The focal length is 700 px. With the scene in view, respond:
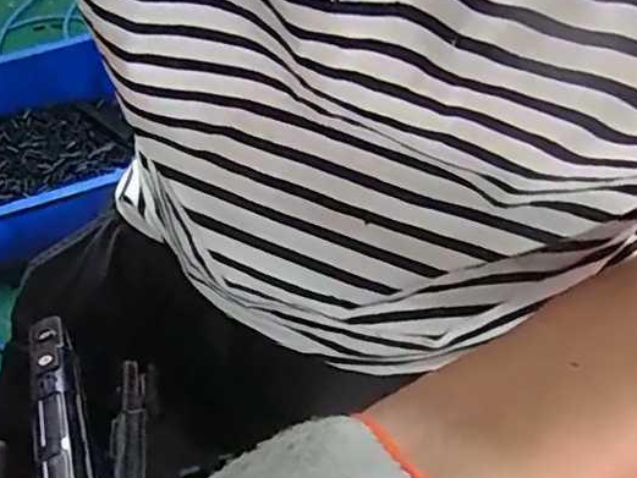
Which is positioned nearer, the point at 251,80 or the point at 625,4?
the point at 625,4

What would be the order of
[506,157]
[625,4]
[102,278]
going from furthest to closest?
[102,278], [506,157], [625,4]

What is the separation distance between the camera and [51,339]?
17.44 inches

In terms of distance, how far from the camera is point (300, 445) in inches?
9.22

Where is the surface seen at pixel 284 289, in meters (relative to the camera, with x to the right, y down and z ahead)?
(-0.019, 0.026, 0.357)

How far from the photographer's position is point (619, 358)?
27.5 cm

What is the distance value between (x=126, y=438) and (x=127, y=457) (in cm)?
1.3

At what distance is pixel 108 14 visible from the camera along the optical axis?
290mm

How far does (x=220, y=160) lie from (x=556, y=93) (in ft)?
0.53

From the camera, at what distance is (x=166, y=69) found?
310mm

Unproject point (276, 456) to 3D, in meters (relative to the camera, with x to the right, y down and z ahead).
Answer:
(-0.015, 0.074, 0.235)

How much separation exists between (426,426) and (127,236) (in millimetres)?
297

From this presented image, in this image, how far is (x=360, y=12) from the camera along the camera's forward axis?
0.25 meters

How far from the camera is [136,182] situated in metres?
0.48

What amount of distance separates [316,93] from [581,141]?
10.5 centimetres

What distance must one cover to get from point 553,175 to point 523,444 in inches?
4.24

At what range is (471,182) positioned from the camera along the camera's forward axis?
316 millimetres

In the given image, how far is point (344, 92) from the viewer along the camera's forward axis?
0.29 metres

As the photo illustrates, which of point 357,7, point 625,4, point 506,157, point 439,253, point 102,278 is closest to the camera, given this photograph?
point 625,4

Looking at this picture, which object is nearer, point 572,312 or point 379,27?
point 379,27

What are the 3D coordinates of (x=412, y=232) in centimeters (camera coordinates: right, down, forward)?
(4.3, -0.3, 33.8)

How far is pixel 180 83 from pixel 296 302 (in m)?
0.12

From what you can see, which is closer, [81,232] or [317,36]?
[317,36]
